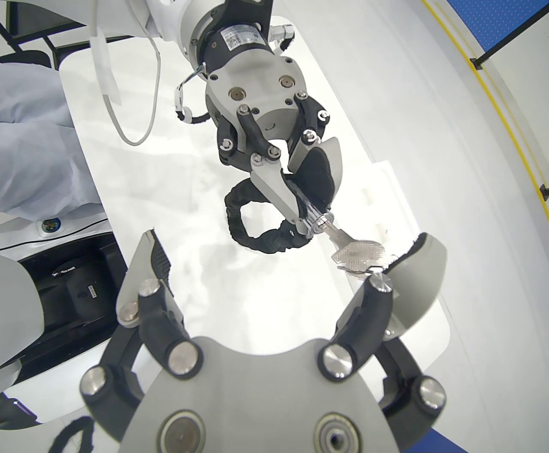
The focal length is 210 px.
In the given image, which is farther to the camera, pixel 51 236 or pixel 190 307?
pixel 51 236

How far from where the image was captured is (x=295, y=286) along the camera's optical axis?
1.400 ft

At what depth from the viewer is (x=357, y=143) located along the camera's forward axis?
1.733 feet

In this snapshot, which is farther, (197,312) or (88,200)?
(88,200)

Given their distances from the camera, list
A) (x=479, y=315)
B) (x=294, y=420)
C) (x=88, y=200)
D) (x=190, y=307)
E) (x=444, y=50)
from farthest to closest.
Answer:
(x=444, y=50) > (x=479, y=315) > (x=88, y=200) > (x=190, y=307) > (x=294, y=420)

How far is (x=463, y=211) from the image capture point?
138.5 cm

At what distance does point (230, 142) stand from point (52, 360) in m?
0.78

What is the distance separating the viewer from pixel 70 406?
19.56 inches

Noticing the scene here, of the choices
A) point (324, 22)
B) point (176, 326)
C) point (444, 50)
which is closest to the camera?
point (176, 326)

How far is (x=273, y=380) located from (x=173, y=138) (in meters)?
0.47

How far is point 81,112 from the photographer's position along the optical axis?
0.39 m

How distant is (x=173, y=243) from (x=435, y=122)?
6.738 feet

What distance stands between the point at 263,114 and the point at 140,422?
16.0cm

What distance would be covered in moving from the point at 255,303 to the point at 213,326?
3.43 inches

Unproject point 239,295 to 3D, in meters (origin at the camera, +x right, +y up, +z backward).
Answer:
(-0.053, -0.150, -0.400)

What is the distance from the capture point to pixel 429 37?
5.685 feet

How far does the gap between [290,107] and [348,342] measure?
0.15 m

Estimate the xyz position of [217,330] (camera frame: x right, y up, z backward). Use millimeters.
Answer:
(-92, -210, -380)

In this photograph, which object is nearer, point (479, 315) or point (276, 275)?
point (276, 275)

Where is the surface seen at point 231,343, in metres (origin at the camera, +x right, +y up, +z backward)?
(-0.066, -0.235, -0.381)

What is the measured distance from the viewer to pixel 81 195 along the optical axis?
1.595 ft

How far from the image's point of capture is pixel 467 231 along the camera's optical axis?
135.9 cm

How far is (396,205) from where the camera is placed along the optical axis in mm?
480
